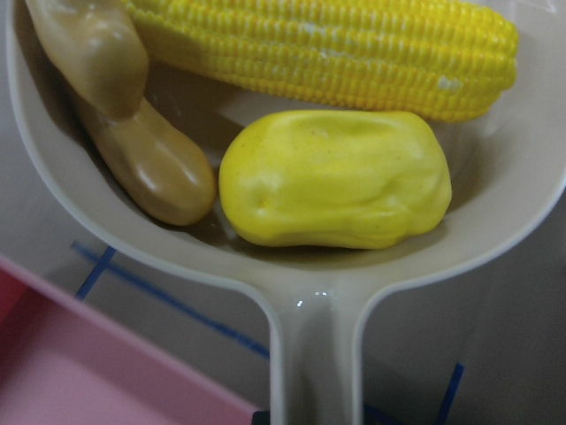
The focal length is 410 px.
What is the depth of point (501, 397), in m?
0.450
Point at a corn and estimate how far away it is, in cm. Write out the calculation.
Location: (435, 59)
Edges: (159, 60), (515, 60)
Size in the image = 515 - 159 = 356 px
Physical size ≈ 14.3 cm
Depth = focal length * physical size / size in the image = 410 * 14.3 / 356 = 16.5 cm
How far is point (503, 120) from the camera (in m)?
0.185
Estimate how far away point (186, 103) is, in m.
0.187
